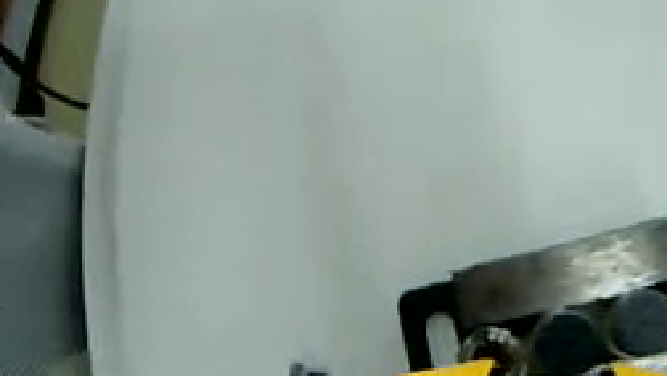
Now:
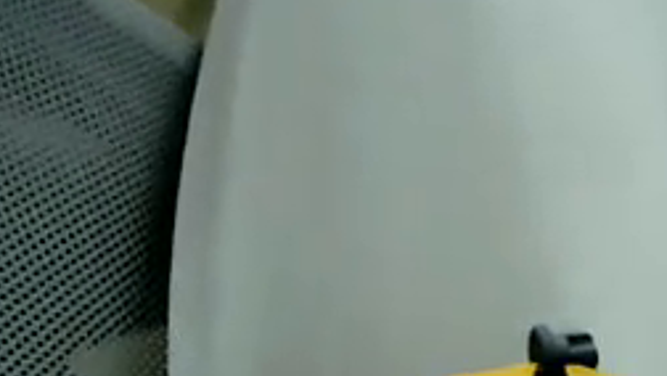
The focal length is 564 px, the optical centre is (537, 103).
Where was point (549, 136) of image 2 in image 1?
[304, 244]
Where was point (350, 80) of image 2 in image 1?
[180, 193]
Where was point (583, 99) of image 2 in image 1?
[329, 212]
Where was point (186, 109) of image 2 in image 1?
[87, 207]
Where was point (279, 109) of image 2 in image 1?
[139, 217]
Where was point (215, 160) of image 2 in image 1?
[106, 256]
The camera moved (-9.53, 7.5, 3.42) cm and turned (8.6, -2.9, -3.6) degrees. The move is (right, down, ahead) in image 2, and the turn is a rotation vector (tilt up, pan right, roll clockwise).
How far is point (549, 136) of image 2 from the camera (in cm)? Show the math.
Match in image 1: (304, 244)
Lens distortion: too large to triangulate
Depth by eye ≈ 17.7 cm
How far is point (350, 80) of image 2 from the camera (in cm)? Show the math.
Match in image 1: (180, 193)
Lens distortion: too large to triangulate
Depth by eye ≈ 19.3 cm
